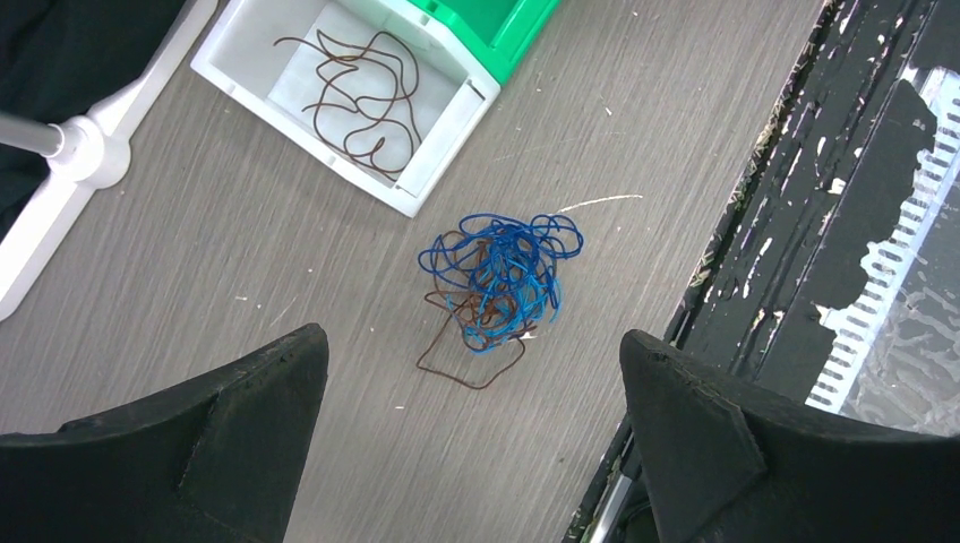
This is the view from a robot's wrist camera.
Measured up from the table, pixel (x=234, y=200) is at 0 cm.
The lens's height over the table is 40 cm.
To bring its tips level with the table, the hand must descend 25 cm.
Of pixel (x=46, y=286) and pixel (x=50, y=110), pixel (x=50, y=110) is higher.
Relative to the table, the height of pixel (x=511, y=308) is 3 cm.
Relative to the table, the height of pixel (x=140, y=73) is 3 cm.
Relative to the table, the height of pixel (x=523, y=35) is 4 cm.
